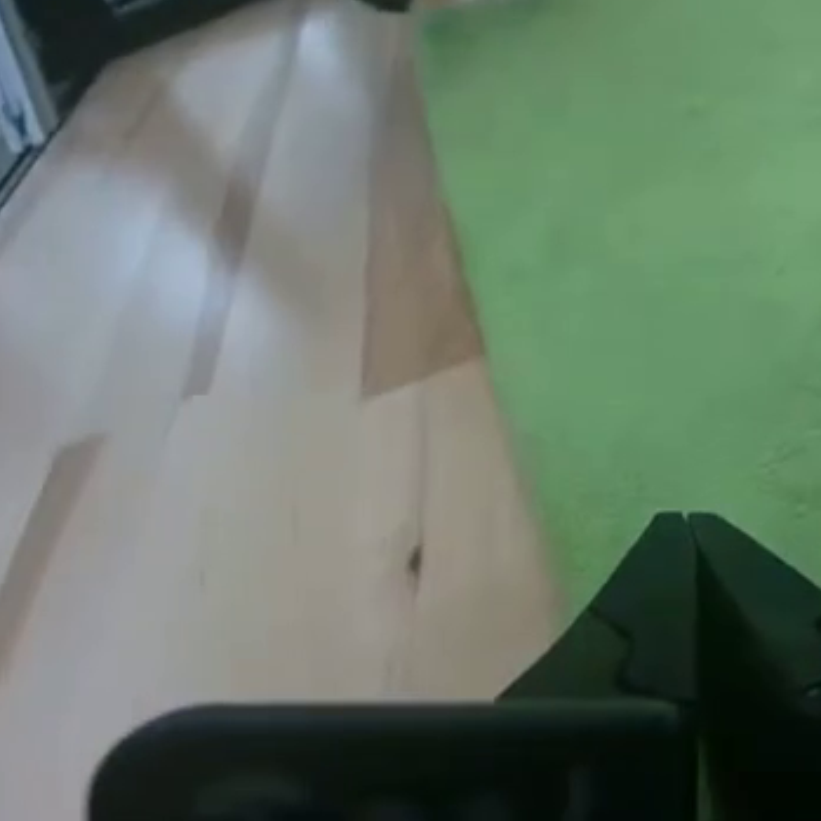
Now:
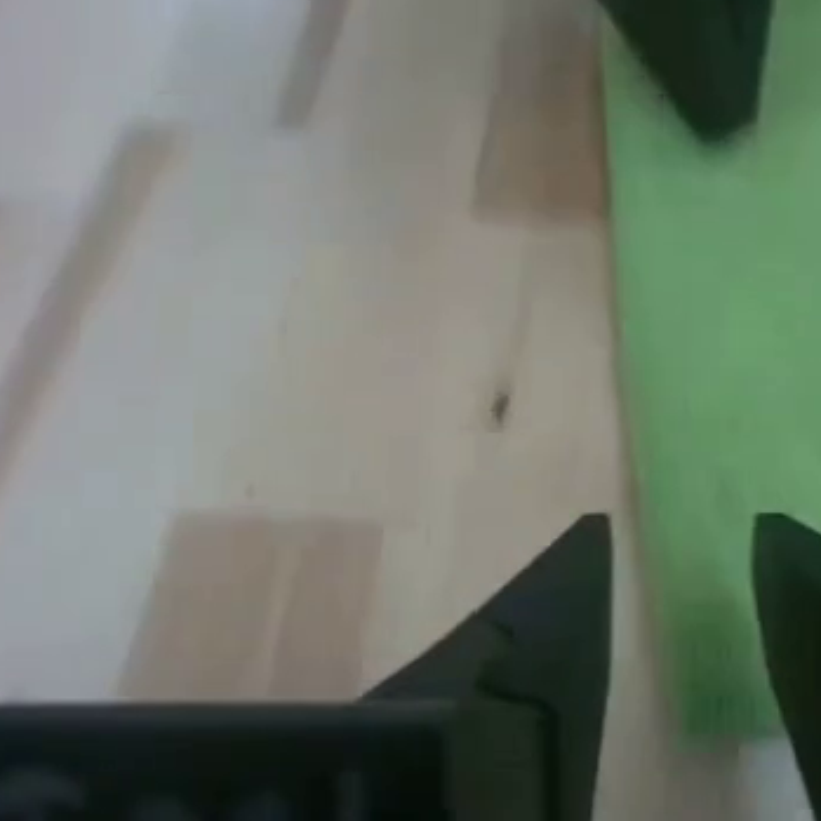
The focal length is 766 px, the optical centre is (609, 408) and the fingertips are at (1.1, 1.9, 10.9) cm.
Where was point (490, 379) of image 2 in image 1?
[398, 539]
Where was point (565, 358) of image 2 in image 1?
[469, 489]
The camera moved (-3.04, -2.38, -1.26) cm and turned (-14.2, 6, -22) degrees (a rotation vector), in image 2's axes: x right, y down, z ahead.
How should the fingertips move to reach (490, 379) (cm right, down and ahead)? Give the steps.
Match in image 1: (398, 539)
Lens distortion: small
Corrected for the turn = (398, 539) rotated by (14.2, -6, 22) degrees = (311, 246)
Parallax in x = 311 − 490 = -179 px
Pixels from centre = 311 − 609 = -298 px
Depth = (focal length × move right − pixels from centre × move ahead) ÷ parallax = (766 × (-3.04) − (-298) × (-1.26)) ÷ (-179) = (-2328.64 − 375.48) ÷ (-179) = -2704.12 ÷ (-179) = 15.1 cm
Right of the camera = (x − centre x) × depth ÷ focal length = (490 − 609) × 15.1 ÷ 766 = -2.3 cm
Down from the camera = (y − centre y) × depth ÷ focal length = (379 − 408) × 15.1 ÷ 766 = -0.6 cm
From the fingertips = (right, down, depth) − fingertips = (-2.3, -0.6, 15.1) − (1.1, 1.9, 10.9) = (-3.4, -2.5, 4.2) cm
Between the fingers? no
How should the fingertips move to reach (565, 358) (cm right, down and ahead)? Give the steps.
Match in image 1: (469, 489)
Lens distortion: small
Corrected for the turn = (469, 489) rotated by (14.2, -6, 22) degrees = (399, 225)
Parallax in x = 399 − 565 = -166 px
Pixels from centre = 399 − 609 = -210 px
Depth = (focal length × move right − pixels from centre × move ahead) ÷ parallax = (766 × (-3.04) − (-210) × (-1.26)) ÷ (-166) = (-2328.64 − 264.6) ÷ (-166) = -2593.24 ÷ (-166) = 15.6 cm
Right of the camera = (x − centre x) × depth ÷ focal length = (565 − 609) × 15.6 ÷ 766 = -0.9 cm
Down from the camera = (y − centre y) × depth ÷ focal length = (358 − 408) × 15.6 ÷ 766 = -1.0 cm
From the fingertips = (right, down, depth) − fingertips = (-0.9, -1.0, 15.6) − (1.1, 1.9, 10.9) = (-2.0, -2.9, 4.7) cm
Between the fingers? no
